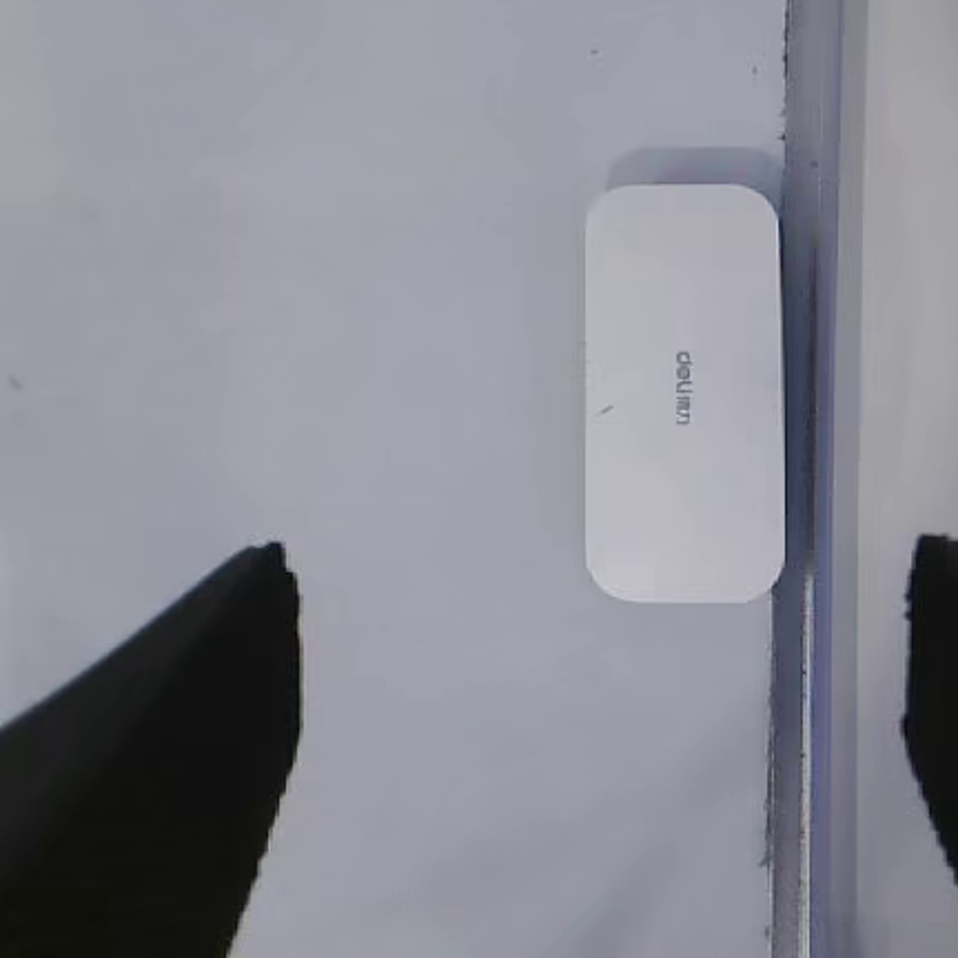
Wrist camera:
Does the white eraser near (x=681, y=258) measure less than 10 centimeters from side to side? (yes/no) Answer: Yes
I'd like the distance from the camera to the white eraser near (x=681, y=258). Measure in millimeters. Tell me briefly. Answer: The white eraser near (x=681, y=258) is at a depth of 375 millimeters.
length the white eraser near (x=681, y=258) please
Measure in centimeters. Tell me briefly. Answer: At its longest, the white eraser near (x=681, y=258) measures roughly 14.2 centimeters.
